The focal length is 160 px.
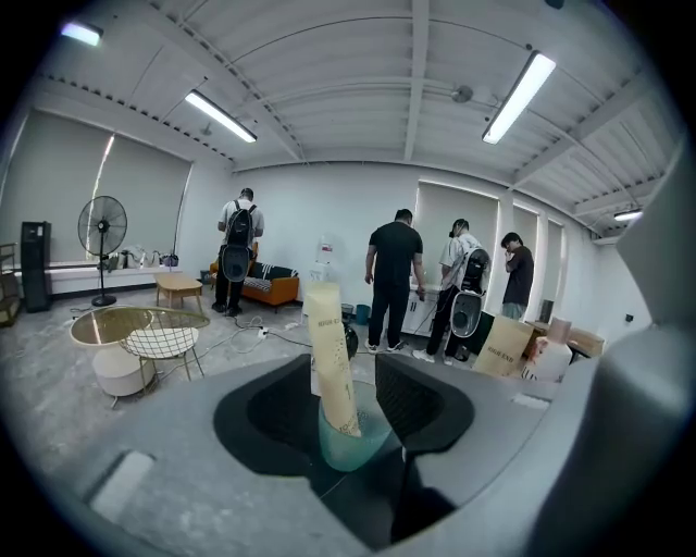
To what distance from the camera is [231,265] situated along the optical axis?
185.3cm

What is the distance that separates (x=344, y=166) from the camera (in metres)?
2.72

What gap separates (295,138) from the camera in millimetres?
2304

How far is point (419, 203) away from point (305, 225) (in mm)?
2071

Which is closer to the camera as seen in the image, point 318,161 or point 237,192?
point 318,161

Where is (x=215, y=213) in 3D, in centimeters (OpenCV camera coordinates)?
(-310.2, -147.9, 313.8)

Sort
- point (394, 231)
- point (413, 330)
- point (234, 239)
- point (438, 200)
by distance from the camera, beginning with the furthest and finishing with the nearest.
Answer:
point (438, 200) → point (413, 330) → point (234, 239) → point (394, 231)

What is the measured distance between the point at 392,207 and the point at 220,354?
9.930 feet

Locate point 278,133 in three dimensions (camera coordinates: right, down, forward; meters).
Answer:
(-1.061, -2.223, 1.962)

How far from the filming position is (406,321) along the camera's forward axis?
216.1 cm

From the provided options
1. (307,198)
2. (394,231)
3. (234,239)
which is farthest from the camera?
(307,198)

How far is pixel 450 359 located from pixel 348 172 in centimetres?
327.2

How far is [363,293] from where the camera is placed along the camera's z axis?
9.032 feet

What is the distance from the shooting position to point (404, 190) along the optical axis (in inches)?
99.95

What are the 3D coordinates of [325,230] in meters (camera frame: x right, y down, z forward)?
(-0.386, -0.823, 2.849)

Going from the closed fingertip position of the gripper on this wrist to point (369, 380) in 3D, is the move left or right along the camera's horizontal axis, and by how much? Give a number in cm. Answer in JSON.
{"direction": "right", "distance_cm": 18.5}

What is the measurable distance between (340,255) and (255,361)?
2047 mm

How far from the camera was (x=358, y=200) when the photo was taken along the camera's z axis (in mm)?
2702

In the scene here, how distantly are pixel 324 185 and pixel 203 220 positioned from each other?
2844 mm

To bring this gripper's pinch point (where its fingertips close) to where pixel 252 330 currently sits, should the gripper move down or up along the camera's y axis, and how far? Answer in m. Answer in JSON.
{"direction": "down", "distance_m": 0.596}

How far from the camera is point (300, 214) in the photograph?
2.94 m

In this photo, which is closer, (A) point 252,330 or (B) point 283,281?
(A) point 252,330

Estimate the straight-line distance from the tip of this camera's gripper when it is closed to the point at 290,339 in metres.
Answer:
1.90

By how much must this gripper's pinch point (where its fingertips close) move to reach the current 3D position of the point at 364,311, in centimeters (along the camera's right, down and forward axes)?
(27.0, 51.1, 246.4)

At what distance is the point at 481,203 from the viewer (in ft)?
7.65

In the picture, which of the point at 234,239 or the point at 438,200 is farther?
the point at 438,200

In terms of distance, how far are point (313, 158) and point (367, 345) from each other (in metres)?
3.26
